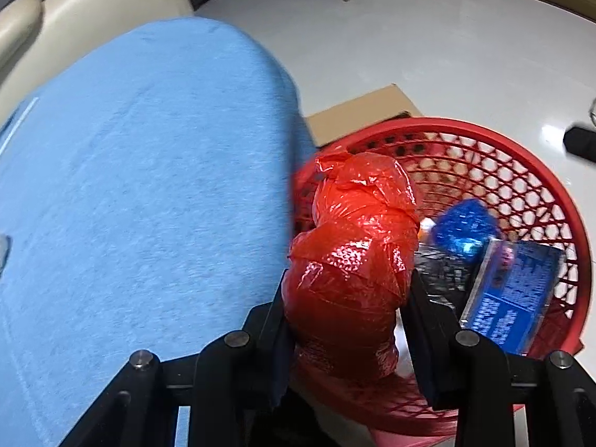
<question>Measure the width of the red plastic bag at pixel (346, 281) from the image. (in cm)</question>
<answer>It's about 3.8cm across.</answer>
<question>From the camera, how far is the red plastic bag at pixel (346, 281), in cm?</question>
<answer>The red plastic bag at pixel (346, 281) sits about 8.5cm away.</answer>
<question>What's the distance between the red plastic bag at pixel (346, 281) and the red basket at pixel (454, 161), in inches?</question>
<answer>Roughly 9.0in in a straight line.</answer>
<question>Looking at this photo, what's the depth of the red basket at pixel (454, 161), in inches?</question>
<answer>Approximately 11.1in.</answer>
